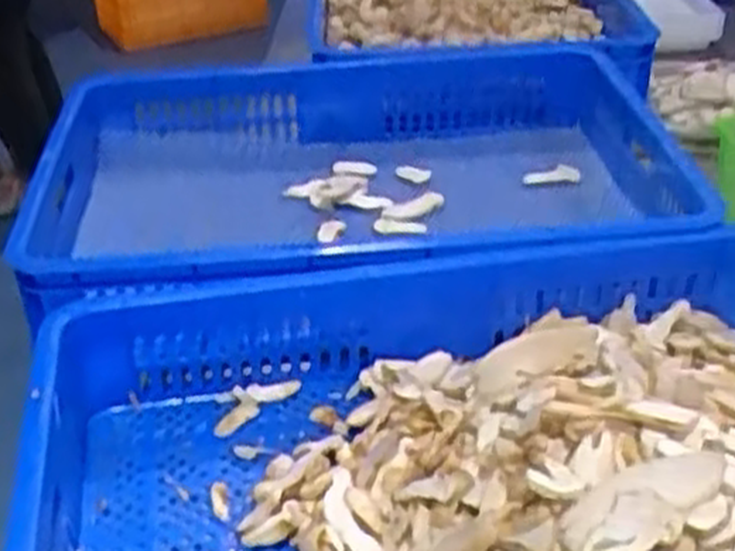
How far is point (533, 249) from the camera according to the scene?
2.569ft

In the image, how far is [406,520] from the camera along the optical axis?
63.4cm

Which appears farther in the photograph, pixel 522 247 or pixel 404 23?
pixel 404 23

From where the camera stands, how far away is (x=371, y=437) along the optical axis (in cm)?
70.6

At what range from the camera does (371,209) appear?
97.8 cm

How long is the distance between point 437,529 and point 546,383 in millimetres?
112

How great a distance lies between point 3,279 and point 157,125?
1.180 m

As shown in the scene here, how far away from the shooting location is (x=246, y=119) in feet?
3.605

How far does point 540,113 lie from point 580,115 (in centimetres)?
5.6

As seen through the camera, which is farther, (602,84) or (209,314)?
(602,84)

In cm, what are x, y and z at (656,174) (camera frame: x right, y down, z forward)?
(28.7, -10.0, 102.6)

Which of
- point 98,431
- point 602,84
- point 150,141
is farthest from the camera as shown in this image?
point 150,141

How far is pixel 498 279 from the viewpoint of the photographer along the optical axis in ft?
2.605

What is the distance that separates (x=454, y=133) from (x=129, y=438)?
48.9cm

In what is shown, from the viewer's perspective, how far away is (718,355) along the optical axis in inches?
29.81

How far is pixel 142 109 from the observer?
1088 millimetres

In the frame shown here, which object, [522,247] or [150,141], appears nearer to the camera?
[522,247]

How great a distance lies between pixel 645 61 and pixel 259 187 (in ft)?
1.340

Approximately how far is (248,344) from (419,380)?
13.6cm

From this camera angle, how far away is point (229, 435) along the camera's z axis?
2.474ft

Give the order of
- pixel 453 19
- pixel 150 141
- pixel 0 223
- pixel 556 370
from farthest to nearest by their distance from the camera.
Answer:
1. pixel 0 223
2. pixel 453 19
3. pixel 150 141
4. pixel 556 370

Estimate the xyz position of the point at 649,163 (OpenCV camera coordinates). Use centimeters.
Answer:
(28.1, -11.2, 103.1)

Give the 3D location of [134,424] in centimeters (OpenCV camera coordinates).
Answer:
(-17.6, 11.3, 76.7)
